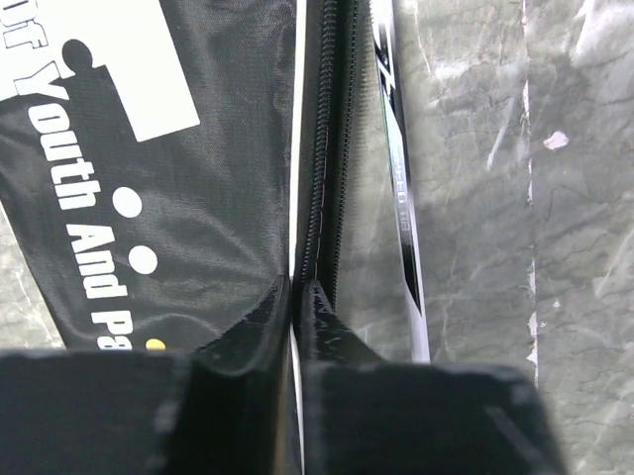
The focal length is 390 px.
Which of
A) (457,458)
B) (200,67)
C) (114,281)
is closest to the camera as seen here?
(457,458)

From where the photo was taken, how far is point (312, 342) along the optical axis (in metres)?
0.09

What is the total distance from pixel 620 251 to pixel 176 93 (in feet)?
0.58

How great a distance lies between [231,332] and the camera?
3.58 inches

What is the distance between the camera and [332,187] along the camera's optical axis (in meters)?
0.14

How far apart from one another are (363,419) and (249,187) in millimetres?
138

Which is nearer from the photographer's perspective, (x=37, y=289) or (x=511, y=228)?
(x=511, y=228)

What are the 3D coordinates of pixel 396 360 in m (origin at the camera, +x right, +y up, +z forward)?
(0.035, -0.052, 0.167)

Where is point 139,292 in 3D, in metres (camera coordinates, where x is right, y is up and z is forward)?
(-0.086, -0.026, 0.188)

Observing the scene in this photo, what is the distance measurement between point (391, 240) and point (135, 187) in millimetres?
113

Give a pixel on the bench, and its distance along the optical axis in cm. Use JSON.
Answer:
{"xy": [555, 248], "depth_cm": 14.1}

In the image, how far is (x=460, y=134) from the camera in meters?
0.14

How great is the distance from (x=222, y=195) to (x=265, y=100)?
0.143 ft

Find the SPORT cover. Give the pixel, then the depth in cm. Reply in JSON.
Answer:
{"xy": [199, 219], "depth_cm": 17.0}

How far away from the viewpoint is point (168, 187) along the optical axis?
0.550ft

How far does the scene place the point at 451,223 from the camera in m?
0.15

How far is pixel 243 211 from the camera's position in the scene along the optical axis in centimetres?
16.4

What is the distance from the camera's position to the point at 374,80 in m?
0.14

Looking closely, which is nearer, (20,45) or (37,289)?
(20,45)
